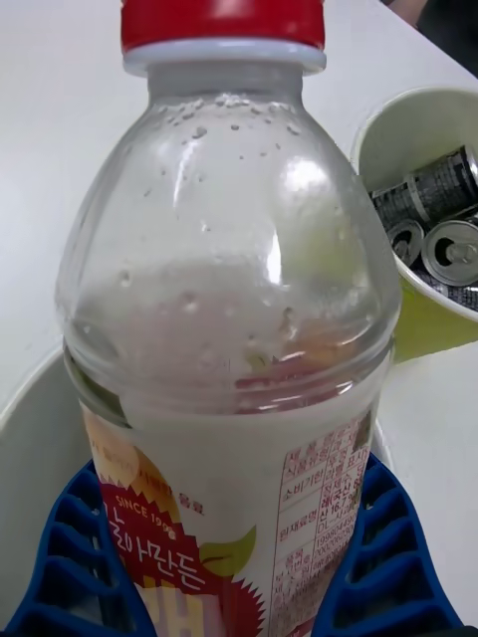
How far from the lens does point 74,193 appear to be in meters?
0.458

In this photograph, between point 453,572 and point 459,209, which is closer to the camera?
point 459,209

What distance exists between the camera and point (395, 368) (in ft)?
1.550

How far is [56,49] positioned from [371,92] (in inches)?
18.96

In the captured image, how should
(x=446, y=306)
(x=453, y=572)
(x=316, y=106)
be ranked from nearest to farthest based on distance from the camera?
(x=446, y=306)
(x=453, y=572)
(x=316, y=106)

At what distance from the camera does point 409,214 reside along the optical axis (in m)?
0.355

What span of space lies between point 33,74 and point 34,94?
34 millimetres

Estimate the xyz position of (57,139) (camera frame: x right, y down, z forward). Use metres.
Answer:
(-0.223, -0.224, 0.481)

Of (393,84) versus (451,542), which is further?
(393,84)

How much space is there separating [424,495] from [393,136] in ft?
1.208

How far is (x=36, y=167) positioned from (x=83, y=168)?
5.3cm

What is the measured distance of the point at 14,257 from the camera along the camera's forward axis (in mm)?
421

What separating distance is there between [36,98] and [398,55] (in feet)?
1.964

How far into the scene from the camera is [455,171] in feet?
1.092

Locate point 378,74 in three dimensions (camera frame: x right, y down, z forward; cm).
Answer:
(23.9, -41.8, 65.6)

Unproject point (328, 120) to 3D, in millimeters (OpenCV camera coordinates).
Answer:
(140, -310, 603)

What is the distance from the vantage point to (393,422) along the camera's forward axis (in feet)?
1.474

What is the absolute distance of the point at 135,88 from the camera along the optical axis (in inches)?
20.93

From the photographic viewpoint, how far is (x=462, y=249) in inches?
11.71

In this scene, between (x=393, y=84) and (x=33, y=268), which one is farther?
(x=393, y=84)

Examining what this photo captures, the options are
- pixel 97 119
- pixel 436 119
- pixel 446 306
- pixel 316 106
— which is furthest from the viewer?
pixel 316 106

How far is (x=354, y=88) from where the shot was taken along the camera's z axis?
2.092 ft

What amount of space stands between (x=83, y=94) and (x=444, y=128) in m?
0.442
